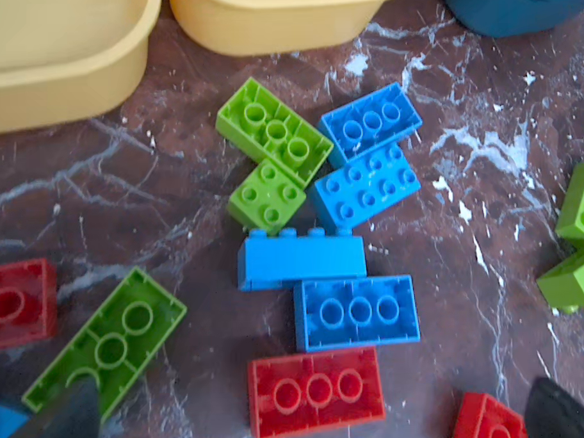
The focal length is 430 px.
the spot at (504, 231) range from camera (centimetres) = 30
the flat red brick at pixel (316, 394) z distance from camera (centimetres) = 23
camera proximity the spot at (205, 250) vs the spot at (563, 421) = spot at (563, 421)
